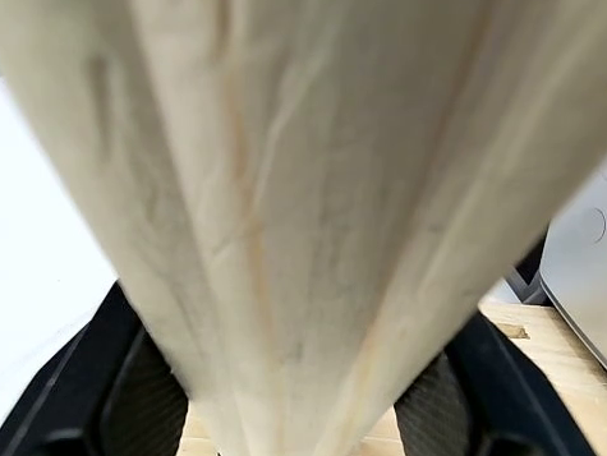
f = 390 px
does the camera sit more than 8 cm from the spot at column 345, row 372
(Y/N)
N
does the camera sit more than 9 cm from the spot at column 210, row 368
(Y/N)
N
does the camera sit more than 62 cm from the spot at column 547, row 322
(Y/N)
N
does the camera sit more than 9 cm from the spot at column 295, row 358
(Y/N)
N
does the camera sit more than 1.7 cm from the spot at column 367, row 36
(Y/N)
Y
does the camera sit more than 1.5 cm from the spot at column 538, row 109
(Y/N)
Y
